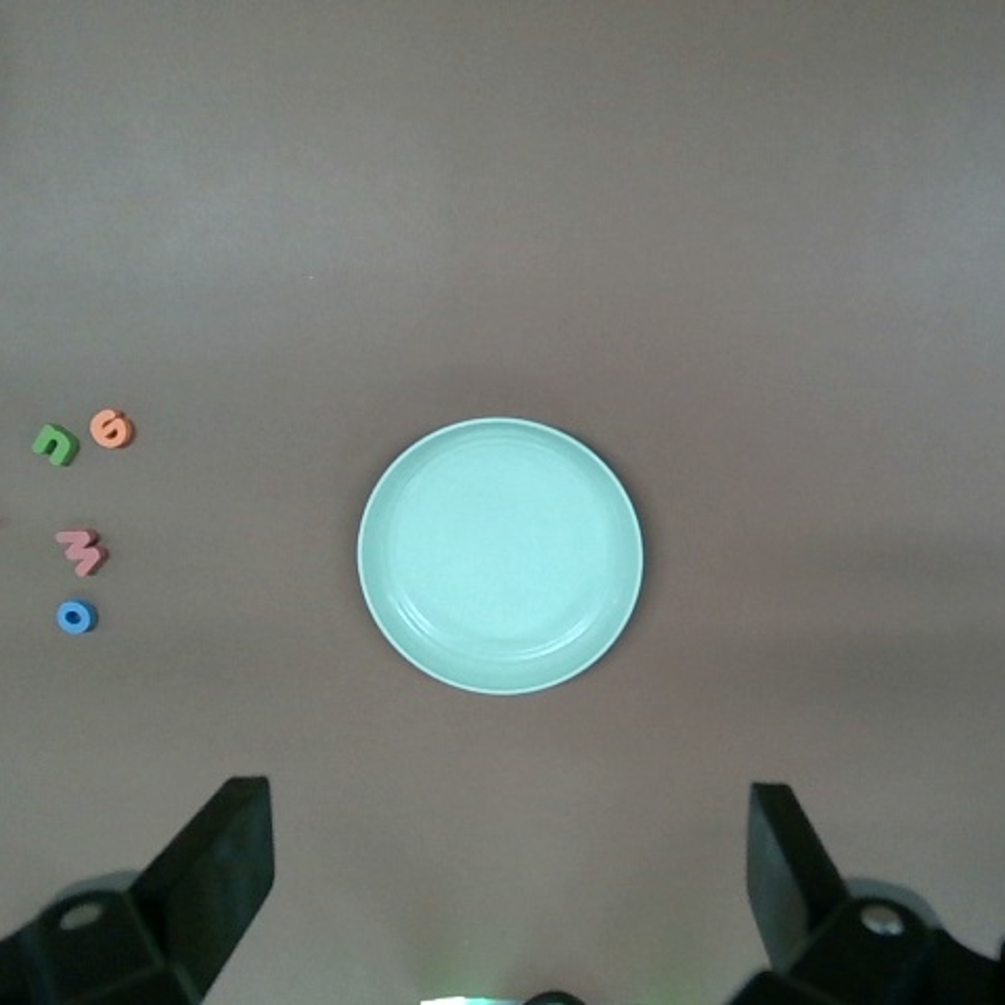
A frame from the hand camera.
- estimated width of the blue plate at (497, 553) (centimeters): 20
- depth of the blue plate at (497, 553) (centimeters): 58
